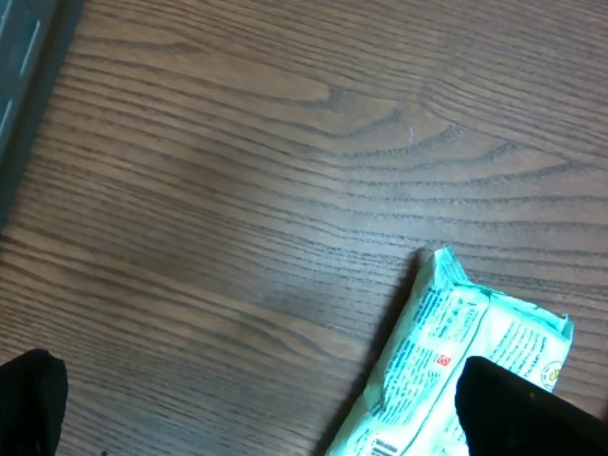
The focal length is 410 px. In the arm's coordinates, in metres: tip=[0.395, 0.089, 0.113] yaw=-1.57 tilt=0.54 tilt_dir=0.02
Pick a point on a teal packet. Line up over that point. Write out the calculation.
Teal packet: pixel (462, 322)
Where the gripper would land: (258, 312)
Error right in the image ~ 0.091 m
Error up in the image ~ 0.001 m
Image right, in the arm's axes = (cos(yaw), sin(yaw)) = (cos(-1.57), sin(-1.57)) = (0.001, -1.000)
Image up, in the arm's axes = (-sin(yaw), cos(yaw)) = (1.000, 0.001)
Move = error right * image right + error up * image up = 0.091 * (0.001, -1.000) + 0.001 * (1.000, 0.001) = (0.001, -0.091) m
New position = tip + move = (0.395, 0.089) + (0.001, -0.091) = (0.396, -0.002) m
Distance to move = sqrt(0.001**2 + (-0.091)**2) = 0.091 m
Lined up already (within 0.02 m)? 0.091 >= 0.02, so no
